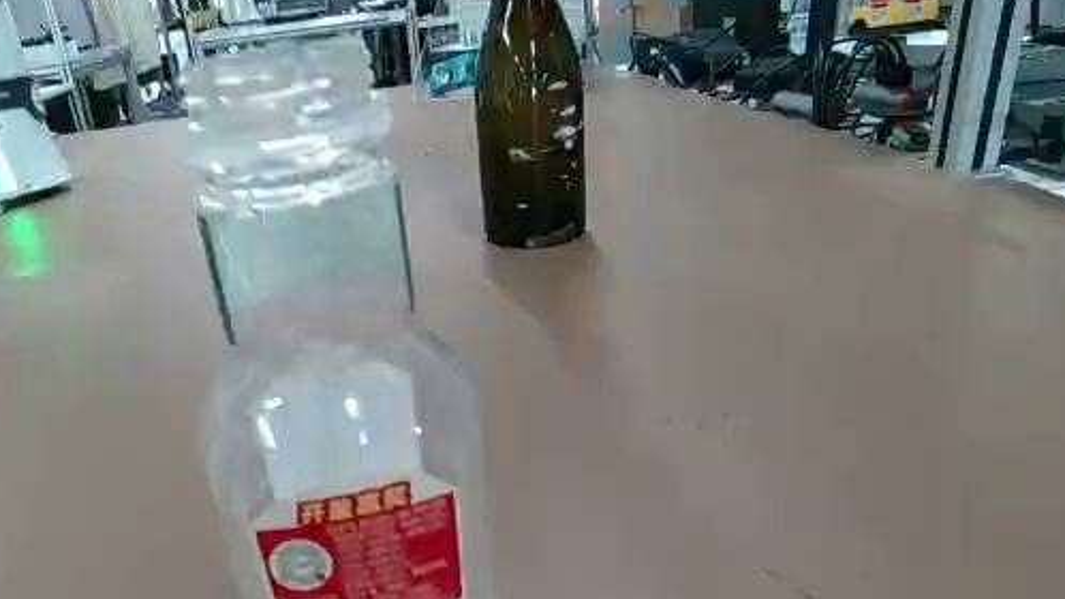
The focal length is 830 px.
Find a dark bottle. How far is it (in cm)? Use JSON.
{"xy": [531, 140], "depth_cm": 63.9}
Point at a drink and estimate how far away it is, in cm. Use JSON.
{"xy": [341, 411], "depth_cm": 16.3}
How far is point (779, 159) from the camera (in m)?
0.843
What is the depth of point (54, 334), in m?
0.621
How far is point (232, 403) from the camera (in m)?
0.167
